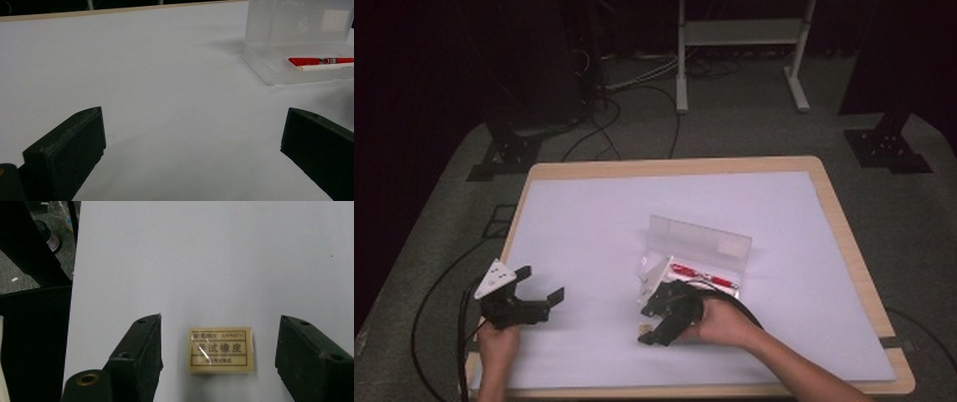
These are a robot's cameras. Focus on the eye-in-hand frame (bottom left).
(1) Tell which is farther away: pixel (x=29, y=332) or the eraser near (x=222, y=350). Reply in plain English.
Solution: Pixel (x=29, y=332), by depth.
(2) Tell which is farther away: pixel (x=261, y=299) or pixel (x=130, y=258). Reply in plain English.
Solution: Pixel (x=130, y=258), by depth.
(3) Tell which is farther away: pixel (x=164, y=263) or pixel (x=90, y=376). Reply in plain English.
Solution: Pixel (x=164, y=263), by depth.
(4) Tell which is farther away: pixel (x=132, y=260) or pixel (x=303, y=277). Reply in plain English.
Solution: Pixel (x=132, y=260), by depth.
